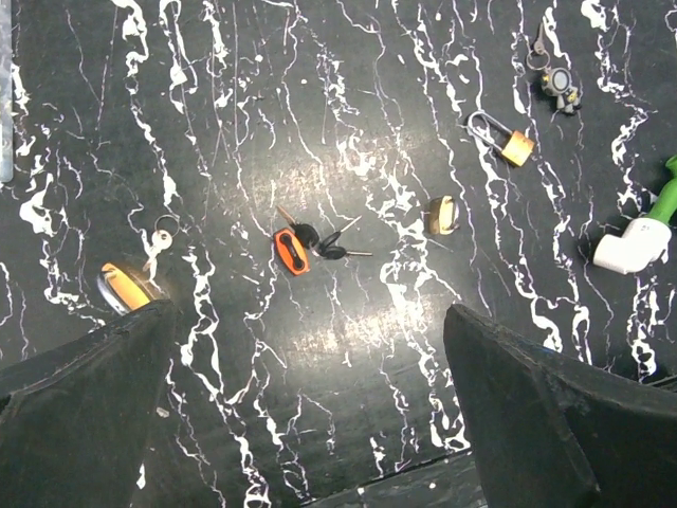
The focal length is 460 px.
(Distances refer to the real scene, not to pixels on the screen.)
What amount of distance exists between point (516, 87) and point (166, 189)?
0.374 metres

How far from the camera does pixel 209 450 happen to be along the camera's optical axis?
44.7 cm

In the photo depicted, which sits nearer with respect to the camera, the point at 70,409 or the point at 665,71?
the point at 70,409

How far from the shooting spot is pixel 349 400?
18.50 inches

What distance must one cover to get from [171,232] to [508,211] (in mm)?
345

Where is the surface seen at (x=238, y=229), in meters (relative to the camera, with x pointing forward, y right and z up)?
(0.445, -0.098, 0.024)

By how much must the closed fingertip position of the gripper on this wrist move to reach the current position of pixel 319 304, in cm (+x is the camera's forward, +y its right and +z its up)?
(31.2, -0.9, -3.1)

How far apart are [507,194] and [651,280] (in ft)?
0.647

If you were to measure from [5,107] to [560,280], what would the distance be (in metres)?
0.573

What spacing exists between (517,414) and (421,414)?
0.411 metres

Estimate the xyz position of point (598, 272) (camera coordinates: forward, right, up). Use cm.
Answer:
(51.2, 28.3, -2.0)

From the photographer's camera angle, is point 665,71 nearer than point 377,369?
No

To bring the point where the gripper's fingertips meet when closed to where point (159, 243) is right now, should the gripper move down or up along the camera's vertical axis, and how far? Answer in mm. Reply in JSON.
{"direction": "up", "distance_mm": 29}

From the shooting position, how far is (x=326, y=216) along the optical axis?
46.0 cm

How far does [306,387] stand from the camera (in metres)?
0.462

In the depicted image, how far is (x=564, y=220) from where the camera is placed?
19.81 inches

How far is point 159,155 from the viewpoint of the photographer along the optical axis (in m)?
0.431

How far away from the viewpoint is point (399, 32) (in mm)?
466

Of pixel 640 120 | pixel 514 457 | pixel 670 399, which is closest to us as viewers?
pixel 670 399

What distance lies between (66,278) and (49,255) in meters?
0.027

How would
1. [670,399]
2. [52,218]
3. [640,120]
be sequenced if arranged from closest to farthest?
[670,399] → [52,218] → [640,120]

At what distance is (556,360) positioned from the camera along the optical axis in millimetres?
98

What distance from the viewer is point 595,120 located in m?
0.505

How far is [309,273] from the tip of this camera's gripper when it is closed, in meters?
0.310

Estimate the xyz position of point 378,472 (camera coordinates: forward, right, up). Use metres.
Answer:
(0.478, 0.041, -0.229)

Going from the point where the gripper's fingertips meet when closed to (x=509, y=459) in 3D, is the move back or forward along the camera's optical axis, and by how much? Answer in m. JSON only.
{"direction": "back", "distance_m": 0.046}

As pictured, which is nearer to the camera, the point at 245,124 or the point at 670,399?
the point at 670,399
